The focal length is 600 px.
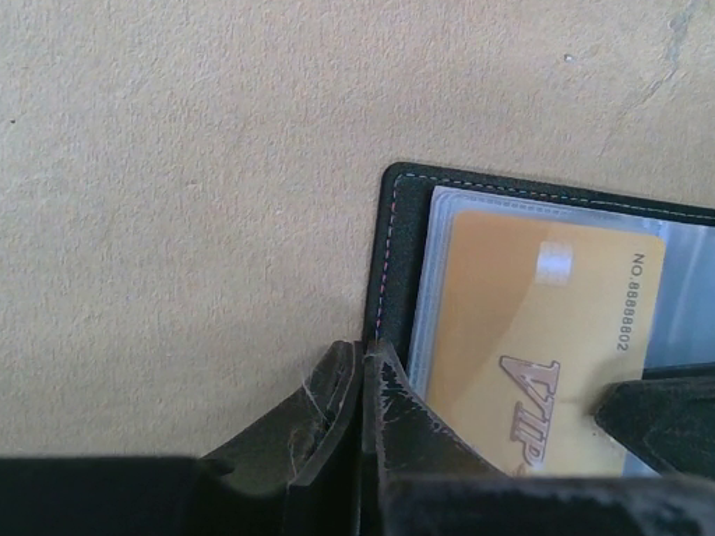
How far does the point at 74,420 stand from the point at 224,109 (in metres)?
0.079

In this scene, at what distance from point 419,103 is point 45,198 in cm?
8.7

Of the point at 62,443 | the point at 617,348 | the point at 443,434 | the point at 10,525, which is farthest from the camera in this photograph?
the point at 617,348

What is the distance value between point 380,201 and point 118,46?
0.067 meters

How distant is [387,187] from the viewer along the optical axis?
14.8 centimetres

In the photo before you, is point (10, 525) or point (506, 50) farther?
point (506, 50)

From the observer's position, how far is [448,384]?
0.156m

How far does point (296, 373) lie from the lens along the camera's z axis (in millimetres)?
152

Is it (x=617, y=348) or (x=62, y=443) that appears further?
(x=617, y=348)

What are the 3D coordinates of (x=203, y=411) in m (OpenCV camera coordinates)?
(-0.037, 0.034, 0.148)

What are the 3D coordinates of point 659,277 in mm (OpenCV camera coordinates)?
(85, 3, 164)

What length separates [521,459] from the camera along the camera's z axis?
16.3cm

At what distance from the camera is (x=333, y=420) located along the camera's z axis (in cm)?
9.2

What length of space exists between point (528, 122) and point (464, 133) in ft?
0.060

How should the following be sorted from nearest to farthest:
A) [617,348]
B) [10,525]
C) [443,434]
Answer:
[10,525] → [443,434] → [617,348]

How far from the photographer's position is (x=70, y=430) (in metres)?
0.142

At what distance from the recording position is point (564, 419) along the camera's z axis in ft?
0.534

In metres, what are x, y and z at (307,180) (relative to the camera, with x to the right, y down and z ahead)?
(-0.012, -0.021, 0.144)

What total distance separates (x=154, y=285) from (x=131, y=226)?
0.014 m

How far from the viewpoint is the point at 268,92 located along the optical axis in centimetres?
13.8

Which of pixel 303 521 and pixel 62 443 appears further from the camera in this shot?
pixel 62 443

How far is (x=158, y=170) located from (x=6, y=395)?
0.197 feet

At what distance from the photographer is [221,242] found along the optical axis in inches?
5.60
